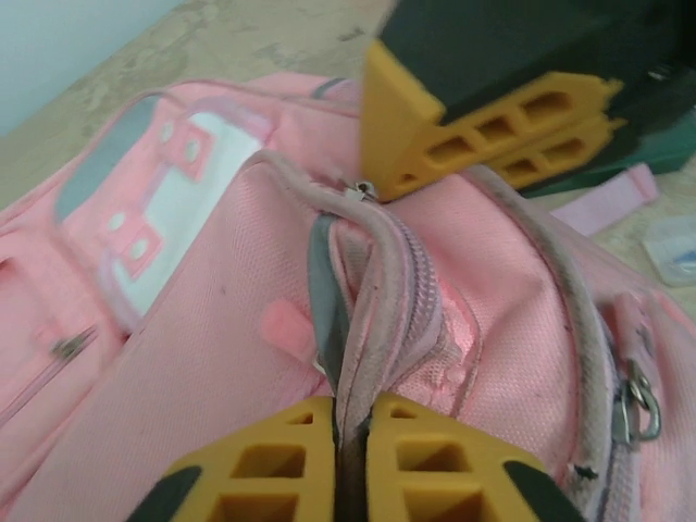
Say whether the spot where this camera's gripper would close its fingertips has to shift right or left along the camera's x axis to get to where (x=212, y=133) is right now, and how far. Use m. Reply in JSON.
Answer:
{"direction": "left", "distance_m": 0.065}

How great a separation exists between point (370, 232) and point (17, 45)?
583 millimetres

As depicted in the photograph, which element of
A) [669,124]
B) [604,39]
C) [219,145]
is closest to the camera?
[604,39]

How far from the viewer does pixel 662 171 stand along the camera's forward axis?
296mm

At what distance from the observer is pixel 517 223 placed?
0.107 meters

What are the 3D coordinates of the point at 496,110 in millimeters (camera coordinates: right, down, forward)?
(34, -33, 94)

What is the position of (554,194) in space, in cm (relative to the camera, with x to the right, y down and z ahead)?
(15.1, -4.6, 30.2)

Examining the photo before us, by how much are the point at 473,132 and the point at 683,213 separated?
0.875 feet

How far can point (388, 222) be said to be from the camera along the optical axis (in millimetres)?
95

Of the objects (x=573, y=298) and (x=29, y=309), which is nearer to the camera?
(x=573, y=298)

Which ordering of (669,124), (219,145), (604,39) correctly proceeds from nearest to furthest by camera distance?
(604,39) < (669,124) < (219,145)

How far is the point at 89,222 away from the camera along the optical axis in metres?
0.244

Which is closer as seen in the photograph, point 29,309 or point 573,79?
point 573,79

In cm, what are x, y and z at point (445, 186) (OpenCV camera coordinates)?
(2.8, -2.0, 11.6)

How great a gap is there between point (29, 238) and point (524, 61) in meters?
0.284

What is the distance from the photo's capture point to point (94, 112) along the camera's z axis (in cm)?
45.4

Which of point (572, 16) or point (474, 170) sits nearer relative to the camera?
point (572, 16)

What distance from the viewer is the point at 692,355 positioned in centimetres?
10.1

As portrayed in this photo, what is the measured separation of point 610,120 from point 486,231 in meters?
0.039

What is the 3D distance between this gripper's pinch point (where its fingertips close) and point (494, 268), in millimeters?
49

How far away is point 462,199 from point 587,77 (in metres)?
0.039

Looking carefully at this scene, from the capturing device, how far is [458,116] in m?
0.095

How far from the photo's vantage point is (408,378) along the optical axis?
9.4cm

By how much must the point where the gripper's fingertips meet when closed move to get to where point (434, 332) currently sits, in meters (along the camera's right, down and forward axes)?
(0.020, -0.018, 0.002)

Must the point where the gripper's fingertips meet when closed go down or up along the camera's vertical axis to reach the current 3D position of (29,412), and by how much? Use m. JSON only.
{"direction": "down", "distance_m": 0.043}

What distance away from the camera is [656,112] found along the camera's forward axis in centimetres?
10.1

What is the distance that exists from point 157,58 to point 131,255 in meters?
0.375
